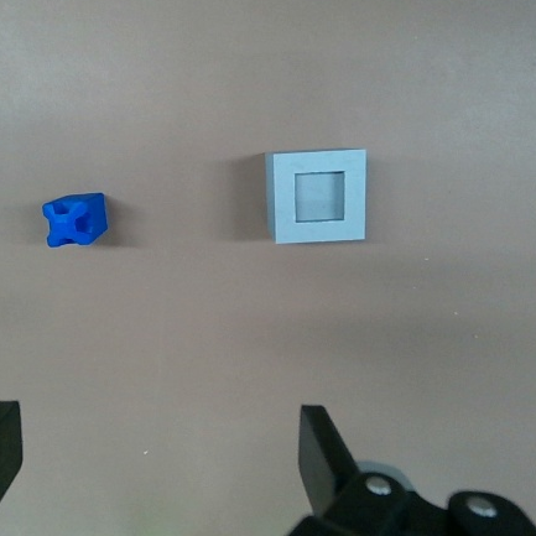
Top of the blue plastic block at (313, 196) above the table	82mm
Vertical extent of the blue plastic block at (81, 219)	90mm
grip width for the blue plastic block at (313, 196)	95mm
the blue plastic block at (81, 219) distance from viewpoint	491mm
